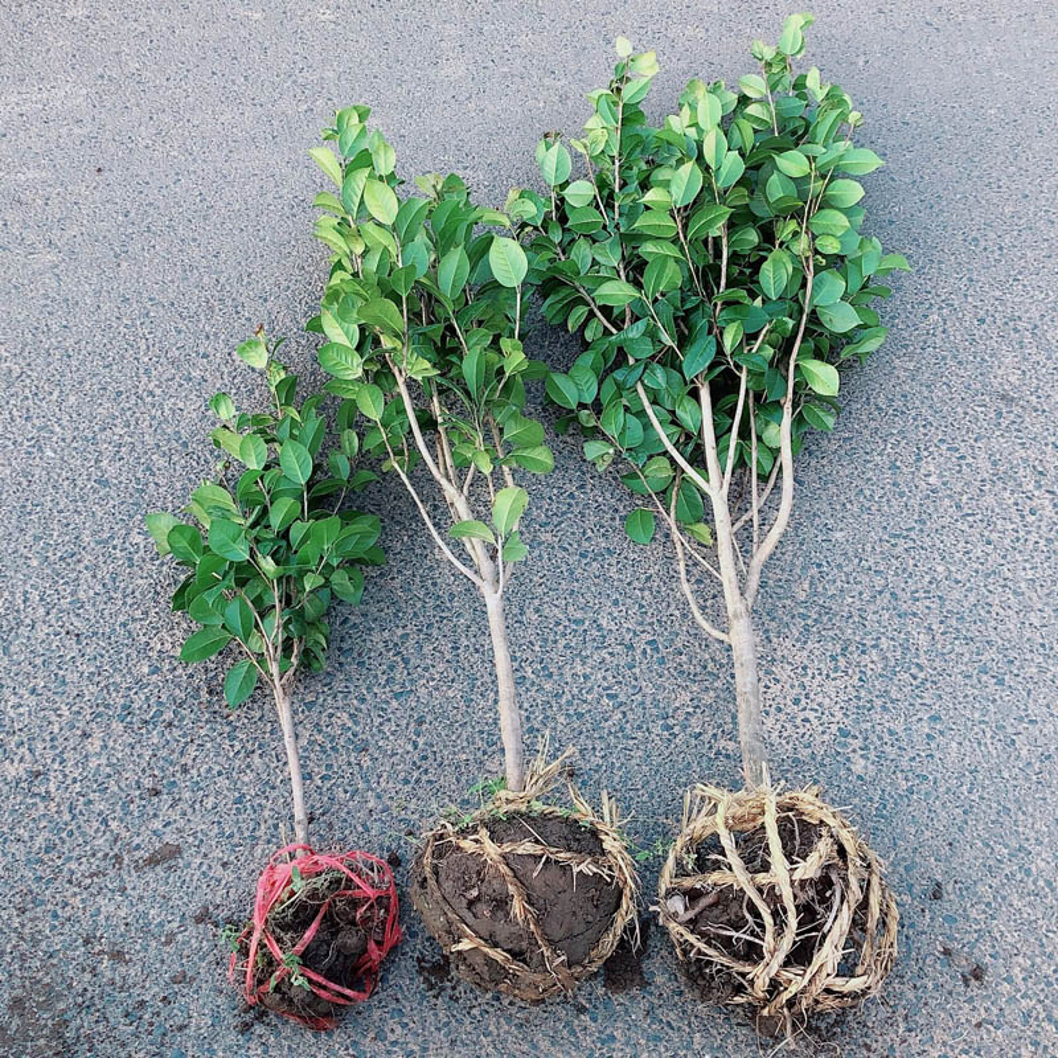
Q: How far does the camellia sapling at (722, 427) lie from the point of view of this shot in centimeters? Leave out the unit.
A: 182
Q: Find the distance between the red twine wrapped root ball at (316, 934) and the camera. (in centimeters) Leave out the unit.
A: 153
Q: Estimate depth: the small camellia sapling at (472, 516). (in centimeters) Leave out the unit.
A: 178
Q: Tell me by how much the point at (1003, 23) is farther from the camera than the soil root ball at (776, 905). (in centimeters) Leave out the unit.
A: 91
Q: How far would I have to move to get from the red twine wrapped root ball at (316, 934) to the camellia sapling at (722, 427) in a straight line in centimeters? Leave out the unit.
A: 79
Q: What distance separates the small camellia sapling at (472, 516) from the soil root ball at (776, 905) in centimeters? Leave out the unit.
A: 60
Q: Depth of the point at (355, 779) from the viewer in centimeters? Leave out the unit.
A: 169
